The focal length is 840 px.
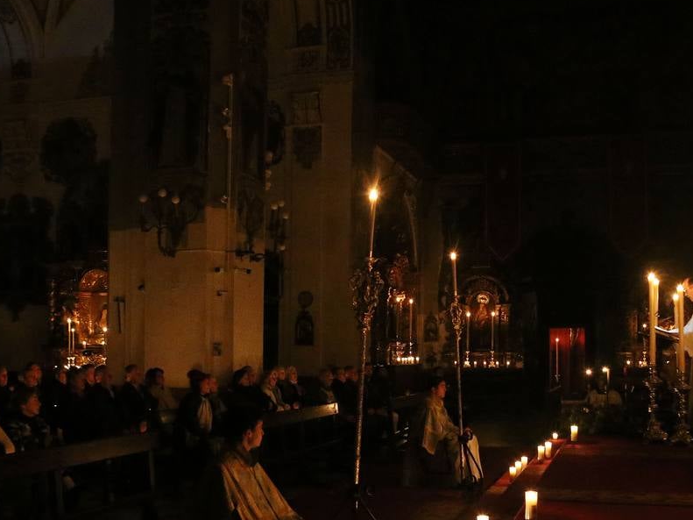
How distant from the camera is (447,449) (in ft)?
30.0

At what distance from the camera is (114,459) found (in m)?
9.05

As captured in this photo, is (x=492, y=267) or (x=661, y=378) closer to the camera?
(x=661, y=378)

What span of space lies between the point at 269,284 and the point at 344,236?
1.88 meters

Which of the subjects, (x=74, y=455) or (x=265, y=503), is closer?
(x=265, y=503)

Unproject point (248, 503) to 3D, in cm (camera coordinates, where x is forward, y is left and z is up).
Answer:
(435, 52, -128)

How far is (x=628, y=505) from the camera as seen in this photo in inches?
203

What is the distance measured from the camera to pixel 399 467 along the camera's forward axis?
10.9 m

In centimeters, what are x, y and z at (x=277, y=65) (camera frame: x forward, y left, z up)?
(1720, 138, 390)

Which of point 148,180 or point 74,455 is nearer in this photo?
point 74,455

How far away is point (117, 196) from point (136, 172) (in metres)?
0.47

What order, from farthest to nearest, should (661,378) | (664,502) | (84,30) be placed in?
(84,30), (661,378), (664,502)

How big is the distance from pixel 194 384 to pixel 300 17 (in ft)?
33.1

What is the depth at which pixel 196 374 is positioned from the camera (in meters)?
8.77

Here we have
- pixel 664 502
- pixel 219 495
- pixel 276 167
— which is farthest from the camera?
pixel 276 167

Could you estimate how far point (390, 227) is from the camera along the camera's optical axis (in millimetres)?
19995

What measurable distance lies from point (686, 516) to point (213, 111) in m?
8.61

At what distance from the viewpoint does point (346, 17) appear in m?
16.5

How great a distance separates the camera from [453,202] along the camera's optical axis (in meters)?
22.6

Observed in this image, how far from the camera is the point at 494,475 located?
10096mm

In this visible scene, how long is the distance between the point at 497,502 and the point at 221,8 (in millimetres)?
7741

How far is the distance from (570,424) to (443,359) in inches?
464

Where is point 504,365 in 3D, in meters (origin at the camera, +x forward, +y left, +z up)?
(21.41, -4.09, -2.73)
